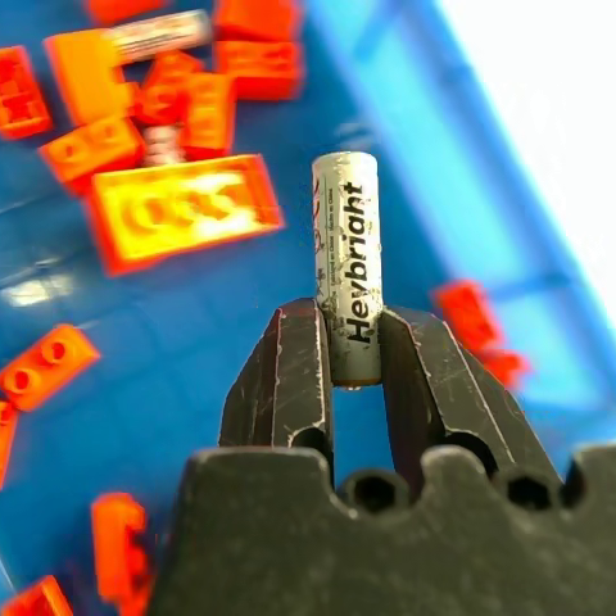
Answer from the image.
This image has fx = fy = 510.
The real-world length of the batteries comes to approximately 0.050 m.
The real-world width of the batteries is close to 0.014 m.
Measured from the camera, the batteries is 0.107 m away.
